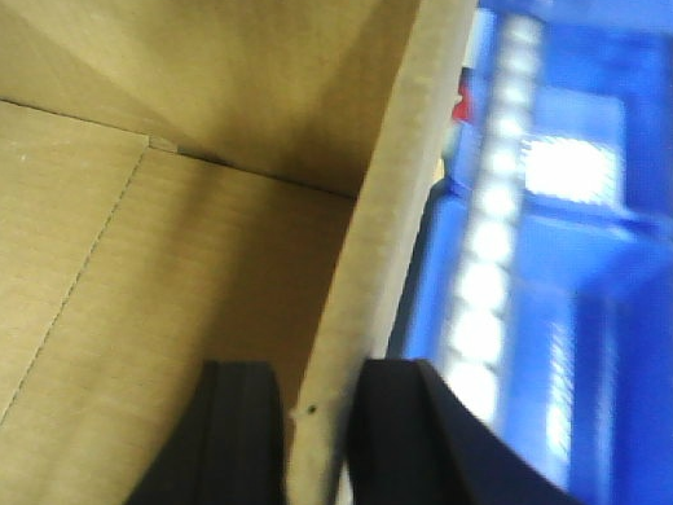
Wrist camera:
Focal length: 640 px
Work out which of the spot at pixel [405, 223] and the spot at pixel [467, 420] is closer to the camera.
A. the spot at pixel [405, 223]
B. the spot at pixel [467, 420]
B. the spot at pixel [467, 420]
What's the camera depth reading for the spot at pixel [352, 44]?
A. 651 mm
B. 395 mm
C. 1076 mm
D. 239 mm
D. 239 mm
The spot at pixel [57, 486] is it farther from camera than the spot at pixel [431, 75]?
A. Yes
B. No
A. Yes
